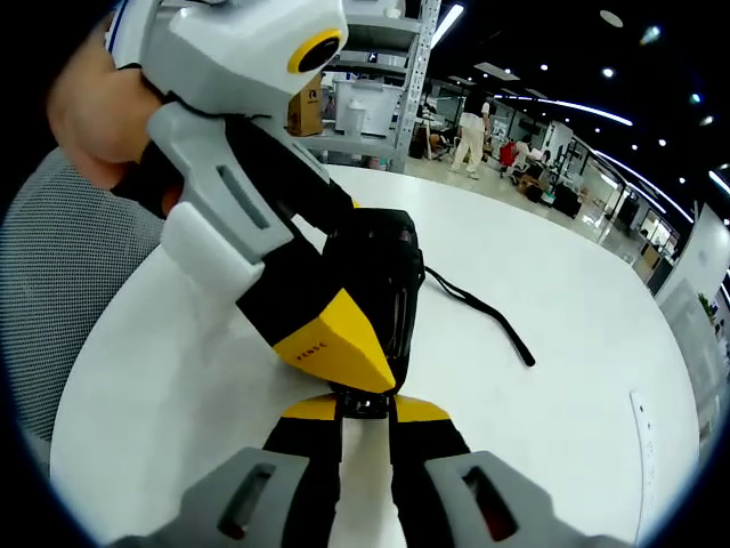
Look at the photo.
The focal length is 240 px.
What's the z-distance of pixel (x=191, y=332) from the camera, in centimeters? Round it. Its depth is about 14 centimeters.
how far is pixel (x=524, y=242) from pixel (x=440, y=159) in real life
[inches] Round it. It comes to 173 inches.
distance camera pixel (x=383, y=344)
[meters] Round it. Roughly 0.10 meters.
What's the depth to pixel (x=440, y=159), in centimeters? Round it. That's 397 centimeters.
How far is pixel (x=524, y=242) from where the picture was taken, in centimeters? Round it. About 34 centimeters.
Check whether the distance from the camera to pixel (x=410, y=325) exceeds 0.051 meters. yes
